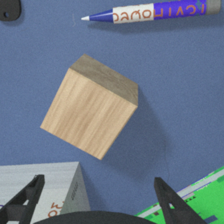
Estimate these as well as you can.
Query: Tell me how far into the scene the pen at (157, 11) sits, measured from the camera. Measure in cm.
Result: Around 16 centimeters.
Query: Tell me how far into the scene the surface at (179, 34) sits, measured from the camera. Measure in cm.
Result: Around 18 centimeters.
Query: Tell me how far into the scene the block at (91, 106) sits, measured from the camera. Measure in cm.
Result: Around 15 centimeters.
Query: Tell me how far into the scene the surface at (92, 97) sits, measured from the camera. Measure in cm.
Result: Around 15 centimeters.
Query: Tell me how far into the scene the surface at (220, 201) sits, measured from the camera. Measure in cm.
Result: Around 22 centimeters.
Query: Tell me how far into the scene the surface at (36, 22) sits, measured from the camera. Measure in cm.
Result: Around 18 centimeters.
